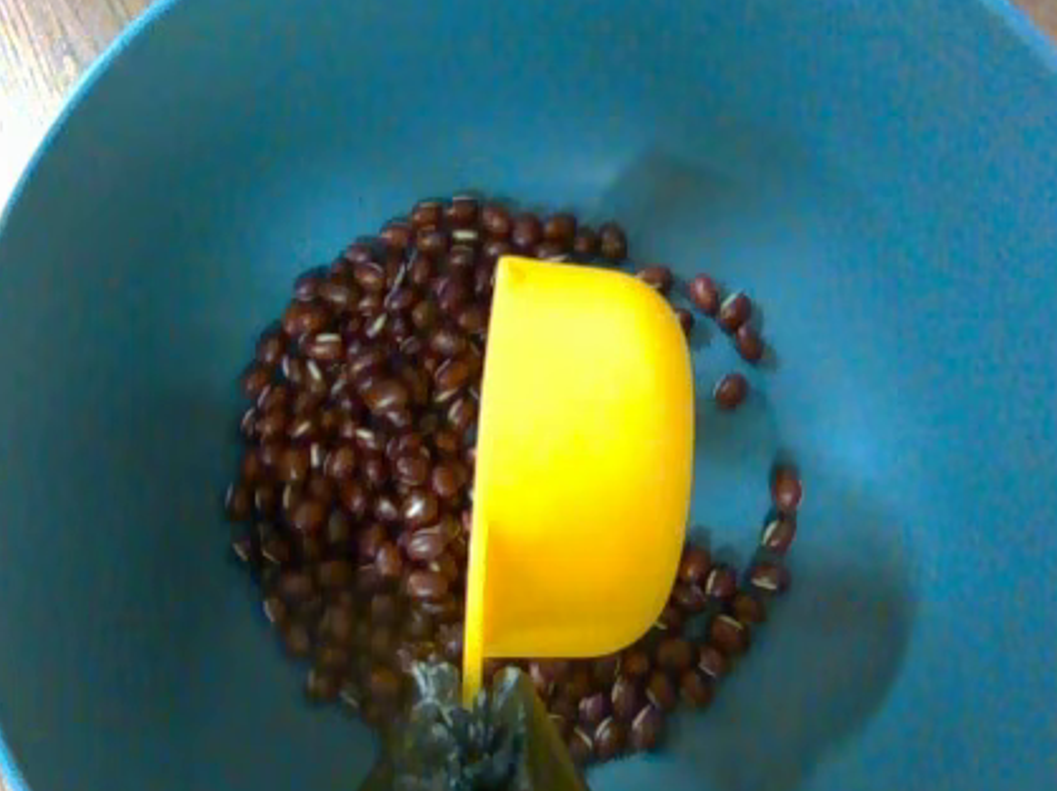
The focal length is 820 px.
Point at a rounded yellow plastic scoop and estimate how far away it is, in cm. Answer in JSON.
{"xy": [585, 423], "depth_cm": 10.5}
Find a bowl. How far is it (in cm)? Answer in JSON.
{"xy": [843, 145], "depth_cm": 14.3}
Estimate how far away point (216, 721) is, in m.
0.135
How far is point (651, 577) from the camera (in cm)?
11.0
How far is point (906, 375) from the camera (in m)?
0.151
